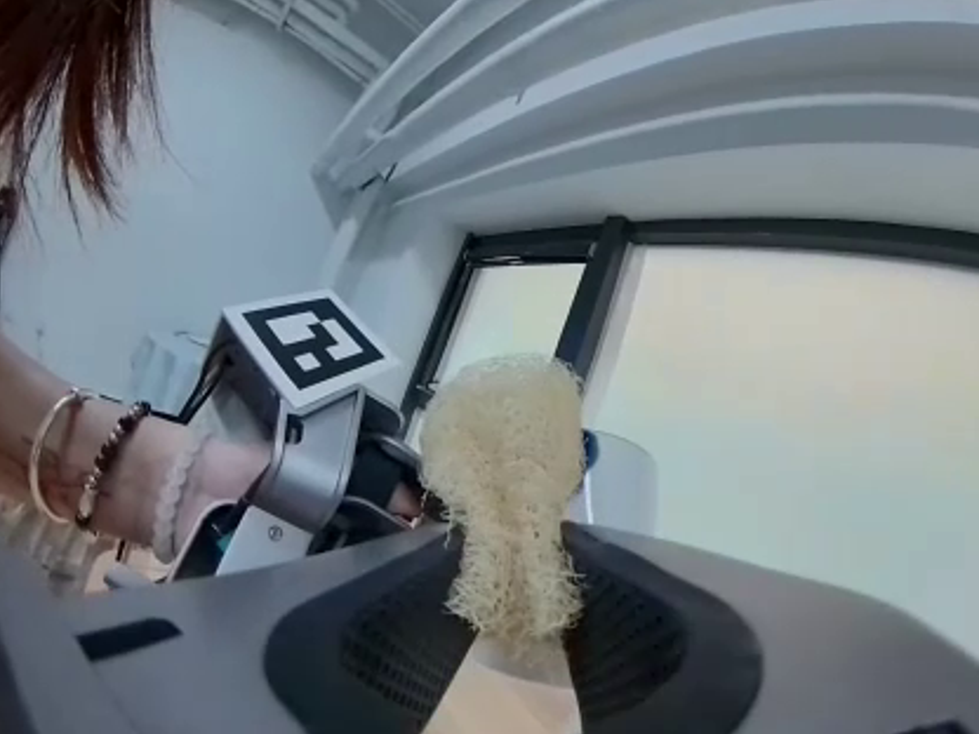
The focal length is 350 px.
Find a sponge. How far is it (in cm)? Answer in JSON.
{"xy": [500, 481], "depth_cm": 10.5}
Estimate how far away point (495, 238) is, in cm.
169.8
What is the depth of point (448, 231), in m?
1.785
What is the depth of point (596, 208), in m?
1.164
